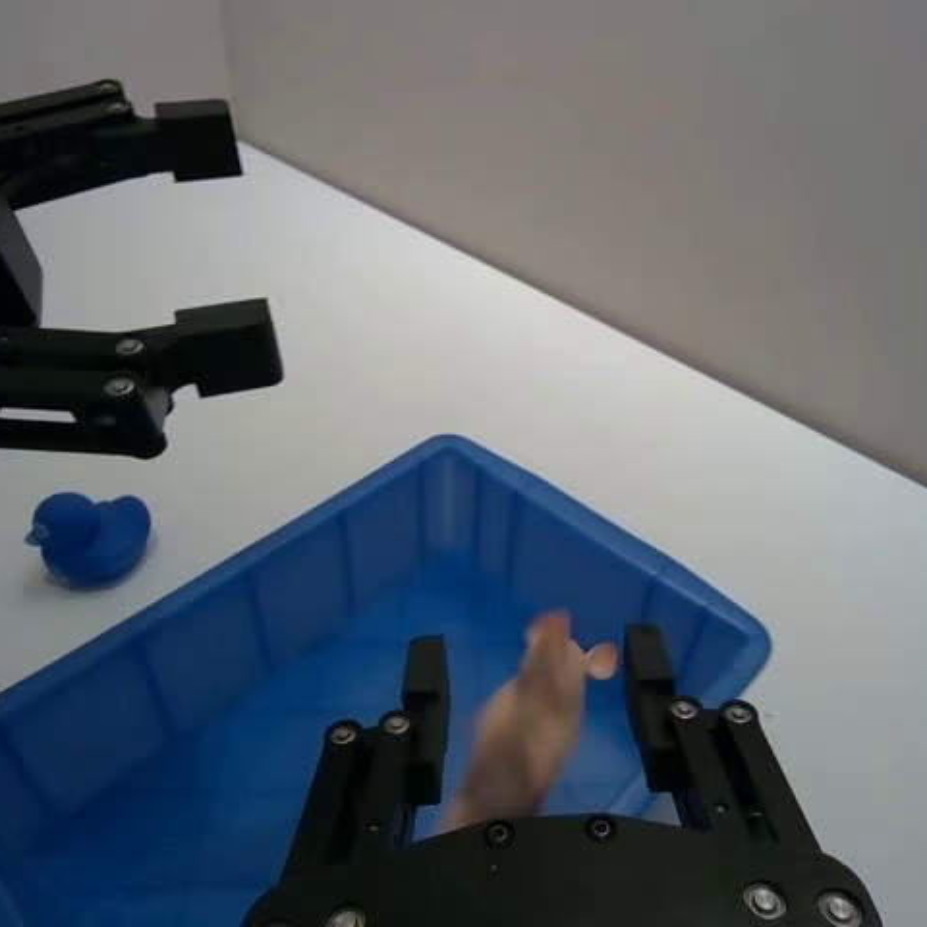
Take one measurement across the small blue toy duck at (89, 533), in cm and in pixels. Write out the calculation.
Real size ≈ 4.6 cm
Edge pixels: (87, 590), (91, 499)
Size in the image = √((91 - 87)² + (590 - 499)²) = 91 px
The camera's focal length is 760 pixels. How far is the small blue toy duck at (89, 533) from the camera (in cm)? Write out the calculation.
Distance from the camera = focal length · real size / size in the image = 760 · 4.6 / 91 = 38.4 cm
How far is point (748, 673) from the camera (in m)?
0.27
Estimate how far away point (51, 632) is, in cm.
35.3
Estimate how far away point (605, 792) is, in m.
0.31
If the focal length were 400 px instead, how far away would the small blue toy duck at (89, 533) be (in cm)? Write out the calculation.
Distance from the camera = focal length · real size / size in the image = 400 · 4.6 / 91 = 20.2 cm
